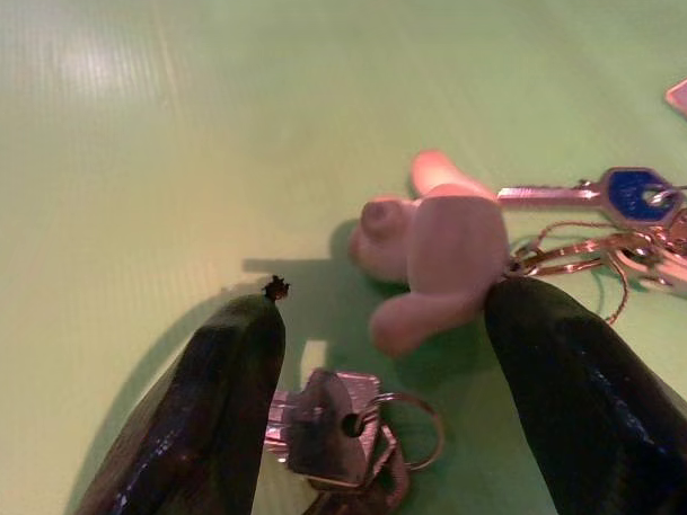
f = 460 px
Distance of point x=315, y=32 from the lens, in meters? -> Around 0.170 m.
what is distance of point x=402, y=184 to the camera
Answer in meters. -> It's 0.138 m away.
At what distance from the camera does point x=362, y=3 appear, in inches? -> 6.9 in or so.
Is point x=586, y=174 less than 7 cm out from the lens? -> No.
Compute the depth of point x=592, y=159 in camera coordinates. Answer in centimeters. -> Its depth is about 13.3 cm.
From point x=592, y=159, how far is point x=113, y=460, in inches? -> Just about 5.5 in.
